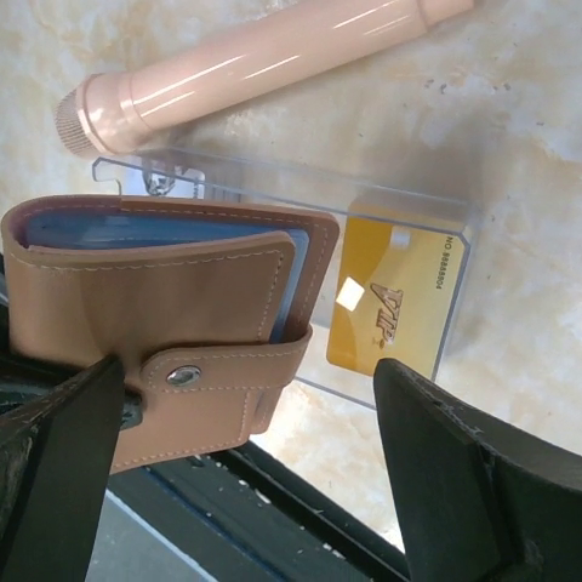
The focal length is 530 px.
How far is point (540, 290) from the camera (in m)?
0.259
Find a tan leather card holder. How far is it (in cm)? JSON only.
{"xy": [170, 306], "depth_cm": 13.2}
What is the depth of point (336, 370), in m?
0.331
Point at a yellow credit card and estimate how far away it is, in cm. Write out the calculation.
Position in the image: (399, 260)
Edge pixels: (337, 290), (450, 312)
Apparent span = √((450 − 337)² + (312 − 290)²) = 115 px
Real span ≈ 5.4 cm
Depth = focal length × real span / apparent span = 530 × 5.4 / 115 = 24.9 cm
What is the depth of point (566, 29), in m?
0.219
